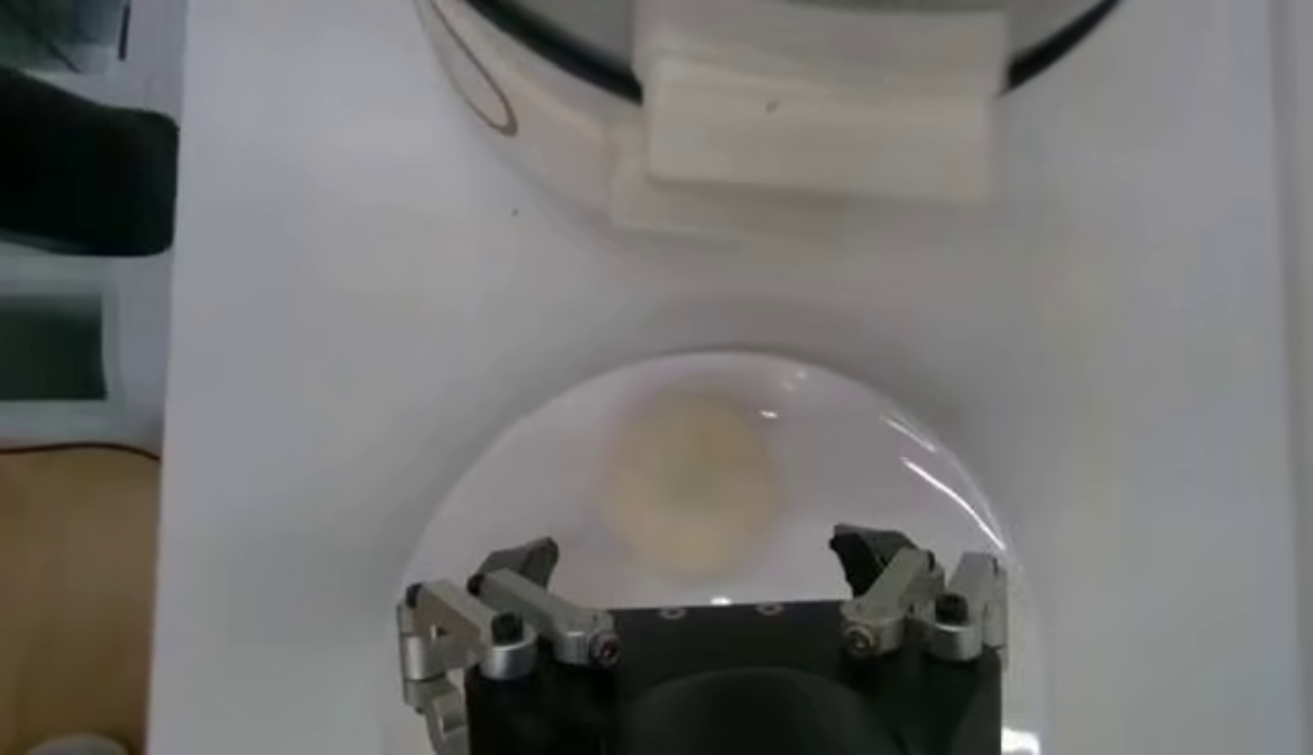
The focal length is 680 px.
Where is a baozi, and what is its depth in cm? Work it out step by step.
Pixel: (694, 479)
Opposite edges: (692, 396), (692, 573)
Span in the image = 573 − 396 = 177 px
Actual span ≈ 8.6 cm
Distance from the camera = focal length × actual span / span in the image = 680 × 8.6 / 177 = 33.0 cm
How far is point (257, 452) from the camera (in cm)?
30.5
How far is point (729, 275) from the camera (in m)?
0.343
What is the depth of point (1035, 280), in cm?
36.9
